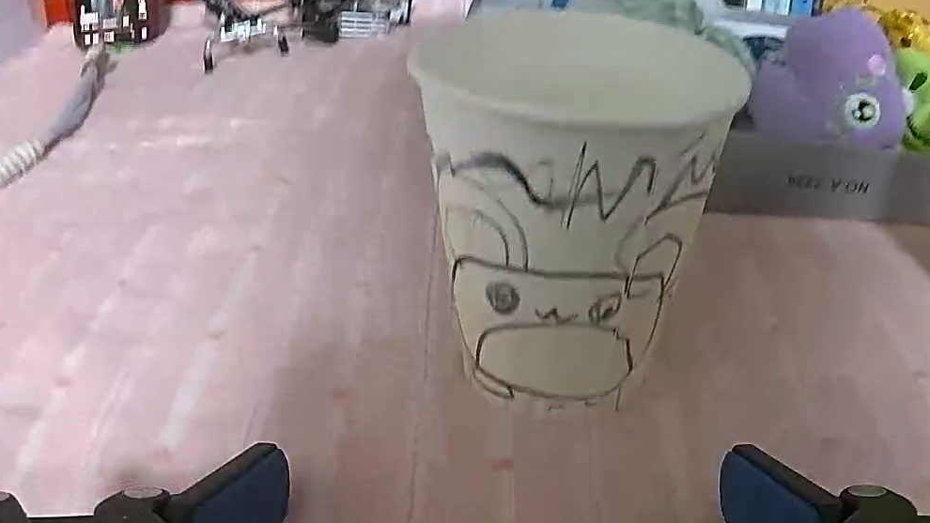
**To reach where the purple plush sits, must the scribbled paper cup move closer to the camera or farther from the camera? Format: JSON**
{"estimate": "farther"}

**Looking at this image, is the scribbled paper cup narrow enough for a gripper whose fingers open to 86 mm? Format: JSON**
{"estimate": true}

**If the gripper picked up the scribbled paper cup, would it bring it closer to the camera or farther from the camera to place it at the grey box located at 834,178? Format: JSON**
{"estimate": "farther"}

